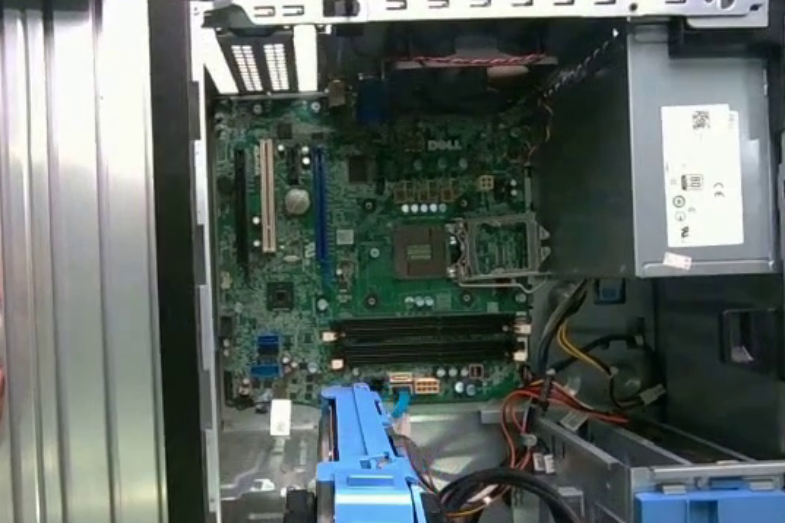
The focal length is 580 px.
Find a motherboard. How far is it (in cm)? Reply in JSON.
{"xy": [379, 250], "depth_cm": 45.4}
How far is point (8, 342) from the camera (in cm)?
47.0
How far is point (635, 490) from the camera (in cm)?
31.5
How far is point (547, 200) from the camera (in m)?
0.433
